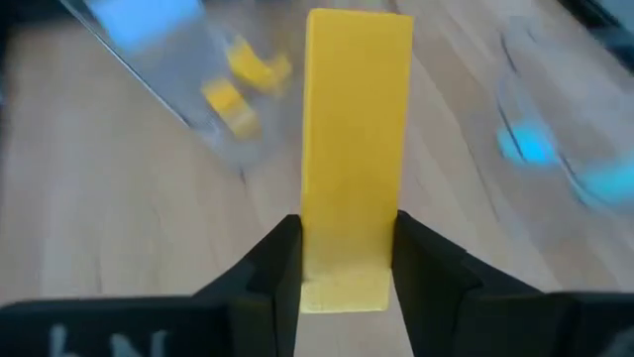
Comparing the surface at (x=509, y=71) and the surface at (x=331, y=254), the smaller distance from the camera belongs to the surface at (x=331, y=254).
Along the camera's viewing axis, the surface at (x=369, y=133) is 3.7 inches out.
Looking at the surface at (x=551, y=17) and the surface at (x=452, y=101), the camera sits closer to the surface at (x=452, y=101).
